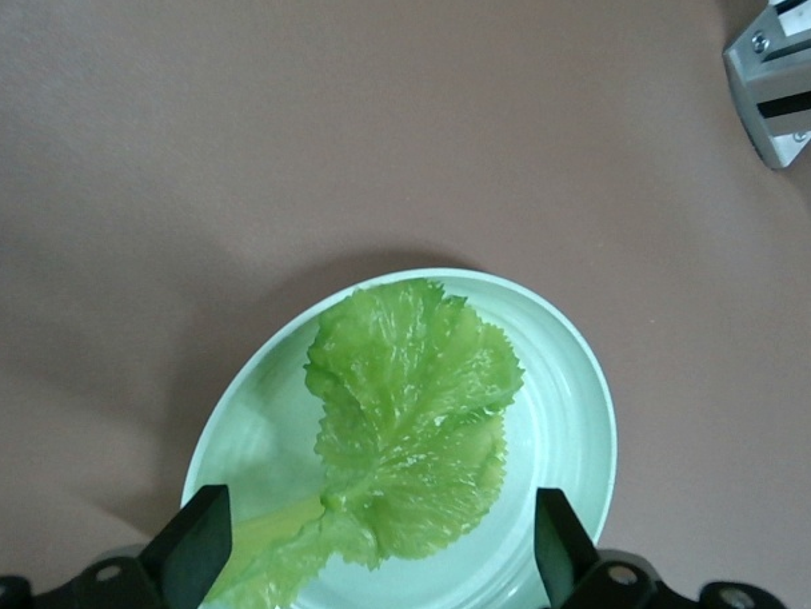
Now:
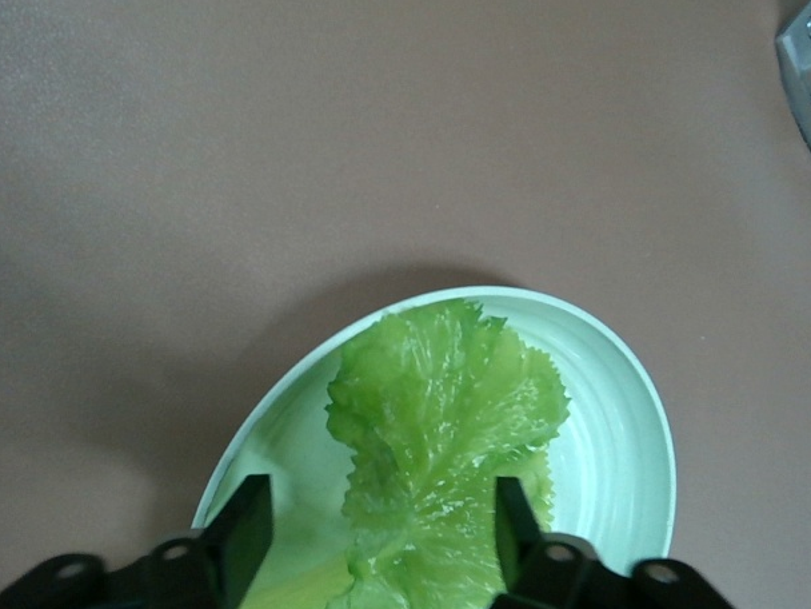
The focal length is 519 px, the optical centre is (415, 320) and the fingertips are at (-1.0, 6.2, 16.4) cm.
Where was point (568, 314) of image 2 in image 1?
[521, 296]
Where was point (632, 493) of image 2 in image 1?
[579, 456]
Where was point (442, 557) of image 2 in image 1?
[406, 502]
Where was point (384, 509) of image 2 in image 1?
[351, 451]
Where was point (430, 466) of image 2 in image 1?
[396, 423]
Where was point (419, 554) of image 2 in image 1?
[386, 499]
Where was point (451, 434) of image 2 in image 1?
[415, 396]
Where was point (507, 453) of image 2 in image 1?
[466, 415]
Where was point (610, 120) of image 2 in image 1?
[568, 123]
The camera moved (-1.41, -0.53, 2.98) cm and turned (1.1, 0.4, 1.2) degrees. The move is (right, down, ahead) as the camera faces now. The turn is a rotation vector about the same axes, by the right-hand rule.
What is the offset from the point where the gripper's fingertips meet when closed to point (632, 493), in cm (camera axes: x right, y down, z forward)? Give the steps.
In image 1: (579, 456)
Lens distortion: small
Without the rotation = (579, 456) rotated by (-1.1, -0.4, -1.2) degrees = (579, 463)
Shift in x = 579 − 632 = -53 px
Pixels from centre = 579 − 415 = 164 px
Depth = (focal length × move right − pixels from centre × move ahead) ÷ shift = (519 × (-1.41) − 164 × 2.98) ÷ (-53) = (-731.79 − 488.72) ÷ (-53) = -1220.51 ÷ (-53) = 23.0 cm
Right of the camera = (x − centre x) × depth ÷ focal length = (632 − 415) × 23.0 ÷ 519 = 9.6 cm
Down from the camera = (y − centre y) × depth ÷ focal length = (493 − 320) × 23.0 ÷ 519 = 7.7 cm
From the fingertips = (right, down, depth) − fingertips = (9.6, 7.7, 23.0) − (-1.0, 6.2, 16.4) = (10.6, 1.5, 6.6) cm
Is that point where the fingertips would close? no
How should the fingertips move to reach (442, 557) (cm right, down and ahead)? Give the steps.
In image 1: (406, 502)
Lens distortion: small
Without the rotation = (406, 502) rotated by (-1.1, -0.4, -1.2) degrees = (406, 513)
Shift in y = 513 − 557 = -44 px
Pixels from centre = 513 − 320 = 193 px
Depth = (focal length × move down − pixels from centre × move ahead) ÷ shift = (519 × (-0.53) − 193 × 2.98) ÷ (-44) = (-275.07 − 575.14) ÷ (-44) = -850.21 ÷ (-44) = 19.3 cm
Right of the camera = (x − centre x) × depth ÷ focal length = (442 − 415) × 19.3 ÷ 519 = 1.0 cm
Down from the camera = (y − centre y) × depth ÷ focal length = (557 − 320) × 19.3 ÷ 519 = 8.8 cm
From the fingertips = (right, down, depth) − fingertips = (1.0, 8.8, 19.3) − (-1.0, 6.2, 16.4) = (2.0, 2.6, 2.9) cm
Is that point where the fingertips would close? no
